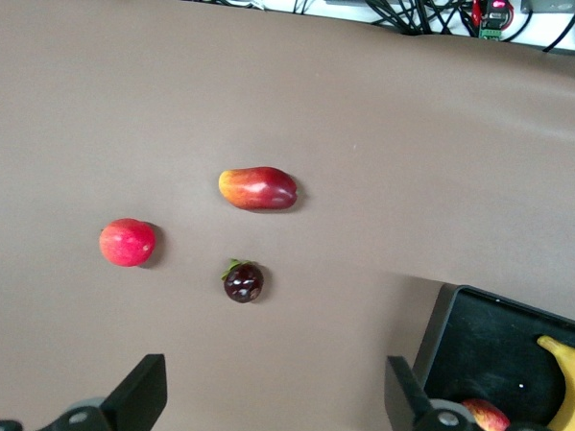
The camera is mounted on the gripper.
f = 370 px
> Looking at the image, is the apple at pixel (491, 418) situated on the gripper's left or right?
Confirmed: right.
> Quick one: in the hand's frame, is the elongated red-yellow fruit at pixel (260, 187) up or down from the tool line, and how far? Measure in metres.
Shift 0.096 metres up.
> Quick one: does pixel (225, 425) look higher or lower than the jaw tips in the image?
In the image, pixel (225, 425) appears lower than the jaw tips.
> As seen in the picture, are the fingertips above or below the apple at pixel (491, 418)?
The fingertips appear above the apple at pixel (491, 418) in the picture.
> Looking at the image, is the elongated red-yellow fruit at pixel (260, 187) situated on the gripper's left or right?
Confirmed: left.
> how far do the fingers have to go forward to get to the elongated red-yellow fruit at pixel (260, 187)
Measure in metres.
0.377 metres.
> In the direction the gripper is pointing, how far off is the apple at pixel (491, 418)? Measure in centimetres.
30.0 centimetres more.
